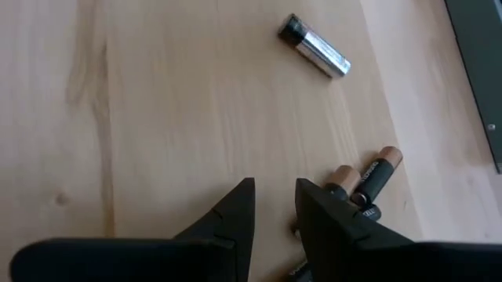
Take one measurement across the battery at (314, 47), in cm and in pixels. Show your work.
True span ≈ 1.5 cm
Edge pixels: (306, 57), (322, 39)
Span in the image = √((322 - 306)² + (57 - 39)²) = 24 px
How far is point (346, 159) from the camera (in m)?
0.15
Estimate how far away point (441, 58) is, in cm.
26.5
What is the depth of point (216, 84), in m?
0.12
